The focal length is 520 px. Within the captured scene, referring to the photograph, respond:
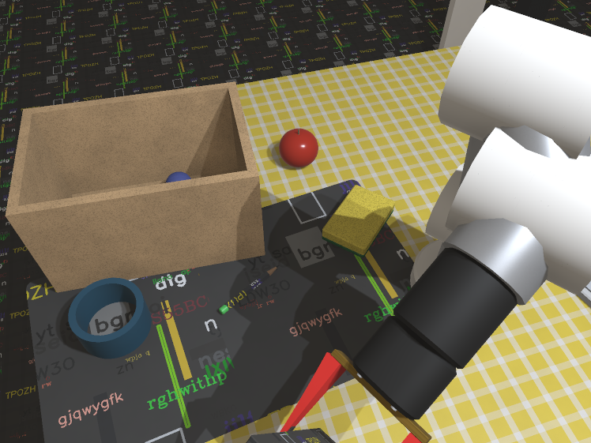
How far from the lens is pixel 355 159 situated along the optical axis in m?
0.911

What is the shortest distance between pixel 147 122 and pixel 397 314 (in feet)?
1.748

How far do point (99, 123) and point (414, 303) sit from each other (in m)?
0.568

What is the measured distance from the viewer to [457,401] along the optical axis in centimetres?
63.9

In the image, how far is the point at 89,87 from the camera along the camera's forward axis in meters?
2.529

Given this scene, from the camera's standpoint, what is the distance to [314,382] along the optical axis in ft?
1.354

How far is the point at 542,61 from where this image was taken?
14.24 inches

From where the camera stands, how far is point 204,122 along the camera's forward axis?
2.622 ft

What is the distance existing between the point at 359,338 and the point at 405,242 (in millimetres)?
182

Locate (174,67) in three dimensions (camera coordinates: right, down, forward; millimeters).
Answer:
(-615, -782, 2635)

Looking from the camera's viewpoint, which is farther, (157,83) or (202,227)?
(157,83)

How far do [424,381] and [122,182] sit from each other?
2.099 feet

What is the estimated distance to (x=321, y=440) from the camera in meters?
0.450

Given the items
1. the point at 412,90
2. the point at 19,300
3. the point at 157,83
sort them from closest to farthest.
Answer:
the point at 412,90
the point at 19,300
the point at 157,83

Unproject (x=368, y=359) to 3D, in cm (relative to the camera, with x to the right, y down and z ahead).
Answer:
(5.5, 10.5, 39.1)

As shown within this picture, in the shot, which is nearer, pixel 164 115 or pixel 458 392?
pixel 458 392

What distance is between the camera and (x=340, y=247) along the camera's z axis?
786 mm

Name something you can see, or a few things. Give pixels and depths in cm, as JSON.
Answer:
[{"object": "sponge", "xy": [358, 220], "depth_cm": 79.1}, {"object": "pencil", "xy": [246, 290], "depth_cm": 72.8}]
